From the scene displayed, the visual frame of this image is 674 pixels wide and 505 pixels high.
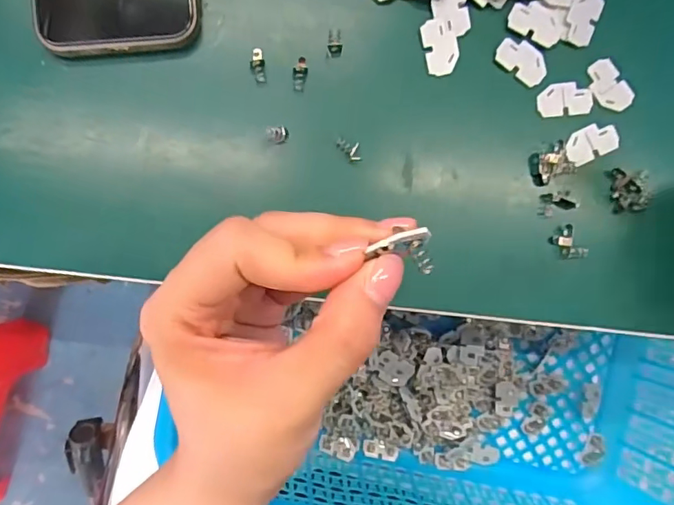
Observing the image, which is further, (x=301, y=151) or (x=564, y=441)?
(x=564, y=441)

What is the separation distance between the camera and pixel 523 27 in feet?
0.860

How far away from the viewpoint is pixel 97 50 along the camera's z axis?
0.236 metres

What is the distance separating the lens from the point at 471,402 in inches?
15.43

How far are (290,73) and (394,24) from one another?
0.056m

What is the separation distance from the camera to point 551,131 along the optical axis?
26.5cm

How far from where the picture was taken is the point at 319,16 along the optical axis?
0.252 meters

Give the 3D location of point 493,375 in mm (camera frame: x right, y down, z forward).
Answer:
(113, 91, 391)

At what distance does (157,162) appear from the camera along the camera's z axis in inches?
9.57

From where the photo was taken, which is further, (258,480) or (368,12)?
(368,12)

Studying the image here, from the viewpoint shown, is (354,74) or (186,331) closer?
(186,331)

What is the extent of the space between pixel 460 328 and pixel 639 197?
0.153 meters

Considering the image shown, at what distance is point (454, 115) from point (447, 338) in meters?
0.181

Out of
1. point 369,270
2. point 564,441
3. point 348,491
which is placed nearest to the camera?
point 369,270

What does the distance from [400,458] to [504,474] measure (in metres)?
0.084

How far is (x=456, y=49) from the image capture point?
258mm

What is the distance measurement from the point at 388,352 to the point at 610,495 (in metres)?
0.193

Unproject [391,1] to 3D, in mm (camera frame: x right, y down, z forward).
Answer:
(25, -123, 257)

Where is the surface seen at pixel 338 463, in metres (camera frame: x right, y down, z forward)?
(-0.001, 0.152, 0.366)

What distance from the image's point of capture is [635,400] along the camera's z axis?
399 millimetres

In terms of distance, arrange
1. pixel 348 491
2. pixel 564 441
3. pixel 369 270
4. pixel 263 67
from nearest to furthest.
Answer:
pixel 369 270
pixel 263 67
pixel 348 491
pixel 564 441

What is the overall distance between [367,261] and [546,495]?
1.079 ft

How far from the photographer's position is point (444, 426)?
0.380 metres
